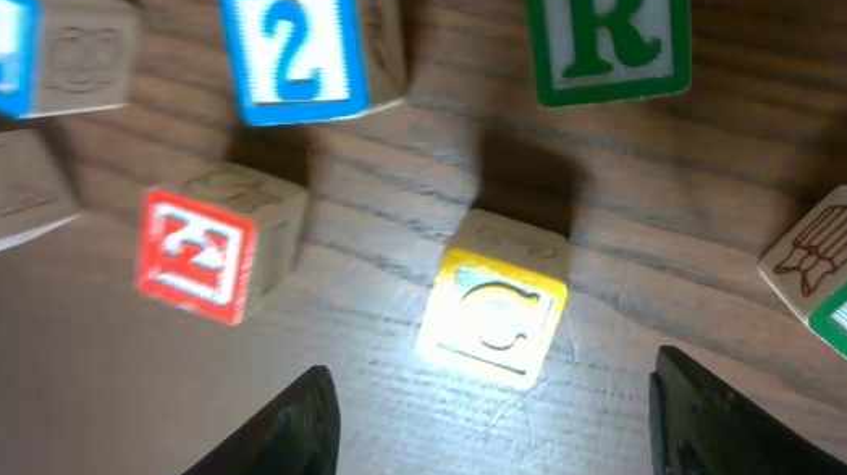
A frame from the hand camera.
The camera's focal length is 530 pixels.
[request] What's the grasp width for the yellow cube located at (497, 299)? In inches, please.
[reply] Close to 1.1 in.
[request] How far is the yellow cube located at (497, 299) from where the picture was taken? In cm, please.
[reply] 11.9 cm from the camera.
